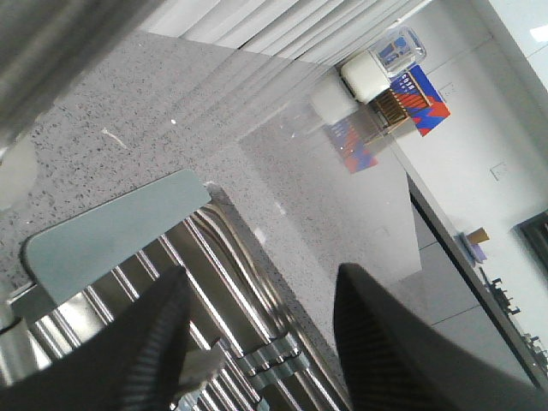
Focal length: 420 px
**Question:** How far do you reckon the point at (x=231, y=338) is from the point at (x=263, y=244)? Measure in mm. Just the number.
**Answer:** 93

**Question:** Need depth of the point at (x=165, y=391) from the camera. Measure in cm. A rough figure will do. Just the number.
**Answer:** 9

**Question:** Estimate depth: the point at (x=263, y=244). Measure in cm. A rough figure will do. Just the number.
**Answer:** 42

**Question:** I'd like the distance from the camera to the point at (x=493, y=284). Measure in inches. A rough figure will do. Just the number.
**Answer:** 83

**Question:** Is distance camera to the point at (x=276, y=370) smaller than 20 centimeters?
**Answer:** No

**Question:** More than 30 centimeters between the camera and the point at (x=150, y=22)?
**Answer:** Yes

